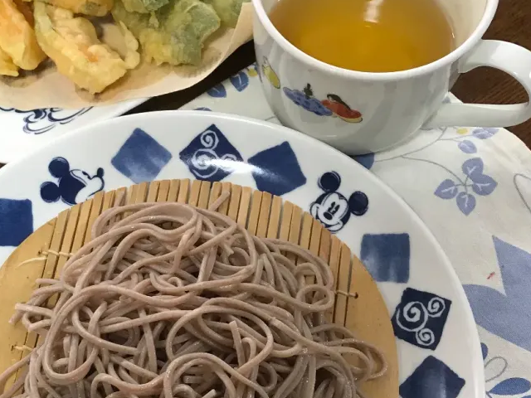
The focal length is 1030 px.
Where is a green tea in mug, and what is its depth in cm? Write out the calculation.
Position in the image: (365, 19)
Edges: (274, 8), (452, 31)
Apparent span = √((452 − 274)² + (31 − 8)²) = 179 px
Actual span ≈ 7.7 cm
Depth = focal length × actual span / apparent span = 1030 × 7.7 / 179 = 44.3 cm
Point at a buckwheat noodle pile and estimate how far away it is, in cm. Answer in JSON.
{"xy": [182, 395], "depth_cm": 40.1}
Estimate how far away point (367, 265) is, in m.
0.423
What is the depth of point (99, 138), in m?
0.440
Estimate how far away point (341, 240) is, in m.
0.430
